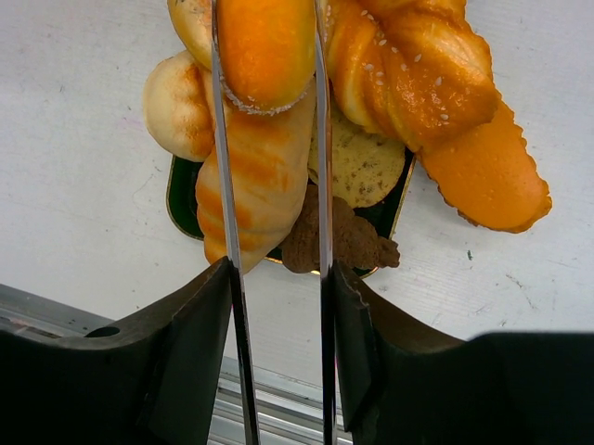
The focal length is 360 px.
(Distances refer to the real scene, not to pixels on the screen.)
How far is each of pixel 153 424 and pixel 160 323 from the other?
0.021 meters

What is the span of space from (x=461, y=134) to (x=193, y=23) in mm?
172

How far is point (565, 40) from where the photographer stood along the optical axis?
10.02 inches

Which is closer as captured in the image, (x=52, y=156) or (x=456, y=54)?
(x=456, y=54)

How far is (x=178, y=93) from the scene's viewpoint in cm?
22.2

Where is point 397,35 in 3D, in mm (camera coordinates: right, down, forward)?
(54, -104, 194)

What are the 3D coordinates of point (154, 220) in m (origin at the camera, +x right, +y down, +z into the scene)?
(-0.129, -0.007, 0.327)

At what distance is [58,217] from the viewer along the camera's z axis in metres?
0.342

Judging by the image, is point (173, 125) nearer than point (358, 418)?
No

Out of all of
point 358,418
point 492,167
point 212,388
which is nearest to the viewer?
point 358,418

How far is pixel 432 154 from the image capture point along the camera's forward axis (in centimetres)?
23.3

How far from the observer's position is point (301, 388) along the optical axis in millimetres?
338

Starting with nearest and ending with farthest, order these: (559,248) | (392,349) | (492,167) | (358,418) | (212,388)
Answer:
1. (392,349)
2. (358,418)
3. (212,388)
4. (492,167)
5. (559,248)

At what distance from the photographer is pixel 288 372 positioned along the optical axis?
1.090 ft

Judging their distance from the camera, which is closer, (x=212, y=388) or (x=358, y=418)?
(x=358, y=418)

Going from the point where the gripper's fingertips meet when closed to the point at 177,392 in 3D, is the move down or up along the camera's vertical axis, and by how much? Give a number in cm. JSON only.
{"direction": "down", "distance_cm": 2.1}

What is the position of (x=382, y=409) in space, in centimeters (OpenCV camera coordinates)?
(1.6, 3.3, 6.6)

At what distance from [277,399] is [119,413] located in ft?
1.029

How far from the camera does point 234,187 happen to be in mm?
210

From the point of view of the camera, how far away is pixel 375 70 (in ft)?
0.669

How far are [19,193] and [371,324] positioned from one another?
15.32 inches

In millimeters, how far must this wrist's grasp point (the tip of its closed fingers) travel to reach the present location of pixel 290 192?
77

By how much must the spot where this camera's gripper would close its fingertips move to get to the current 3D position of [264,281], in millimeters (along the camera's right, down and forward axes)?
(-23, 30, 171)

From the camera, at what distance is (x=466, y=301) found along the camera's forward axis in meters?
0.296

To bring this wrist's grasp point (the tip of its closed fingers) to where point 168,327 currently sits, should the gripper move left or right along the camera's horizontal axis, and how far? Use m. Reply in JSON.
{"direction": "left", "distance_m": 0.022}

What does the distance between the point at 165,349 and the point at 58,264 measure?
0.345 m
